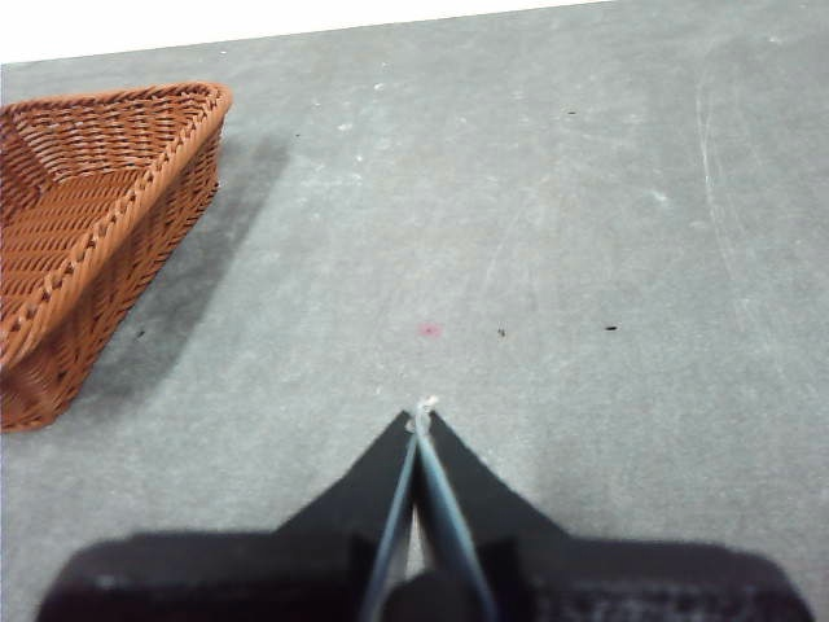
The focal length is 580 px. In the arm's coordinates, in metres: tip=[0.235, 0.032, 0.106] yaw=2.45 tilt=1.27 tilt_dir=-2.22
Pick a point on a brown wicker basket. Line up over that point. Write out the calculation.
Brown wicker basket: at (108, 180)
Spot straight below the gripper: (455, 619)
Offset right in the image ≈ -0.251 m
Offset up in the image ≈ 0.320 m
Image right, in the arm's axes = (cos(yaw), sin(yaw)) = (cos(2.45), sin(2.45)) = (-0.770, 0.638)
Image up, in the arm's axes = (-sin(yaw), cos(yaw)) = (-0.638, -0.770)
Move = offset right × image right + offset up × image up = -0.251 × (-0.770, 0.638) + 0.320 × (-0.638, -0.770) = (-0.011, -0.407) m
New position = tip + move = (0.235, 0.032) + (-0.011, -0.407) = (0.224, -0.375) m
Length of the move = √((-0.011)² + (-0.407)²) = 0.407 m
Lined up to begin with (within 0.02 m)? 0.407 ≥ 0.02, so no
